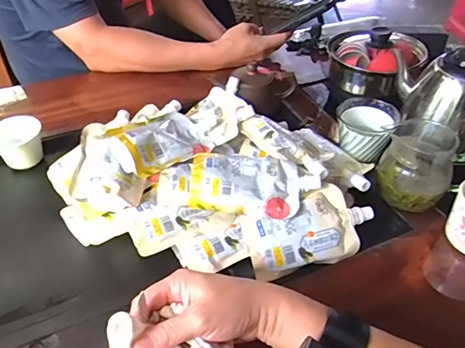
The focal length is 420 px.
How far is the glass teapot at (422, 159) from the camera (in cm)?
54.2
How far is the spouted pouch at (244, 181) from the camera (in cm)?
49.8
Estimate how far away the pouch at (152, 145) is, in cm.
55.0
